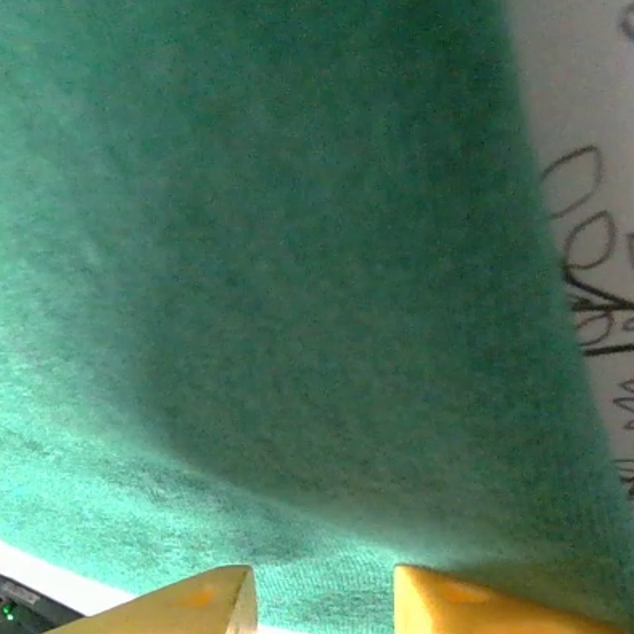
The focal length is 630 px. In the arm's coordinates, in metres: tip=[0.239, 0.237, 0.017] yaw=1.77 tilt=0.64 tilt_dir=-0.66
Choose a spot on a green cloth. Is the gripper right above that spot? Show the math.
Green cloth: pixel (182, 284)
Going straight down, the gripper lands at: (347, 559)
Error right in the picture ≈ -0.021 m
Error up in the picture ≈ 0.048 m
Picture right, in the arm's axes = (cos(yaw), sin(yaw)) = (cos(1.77), sin(1.77)) = (-0.198, 0.980)
Picture up, in the arm's axes = (-sin(yaw), cos(yaw)) = (-0.980, -0.198)
Move = error right · picture right + error up · picture up = -0.021 · (-0.198, 0.980) + 0.048 · (-0.980, -0.198) = (-0.043, -0.030) m
New position = tip + move = (0.239, 0.237) + (-0.043, -0.030) = (0.196, 0.207) m
Length of the move = √((-0.043)² + (-0.030)²) = 0.052 m
Lined up (within 0.02 m)? 0.052 ≥ 0.02, so no
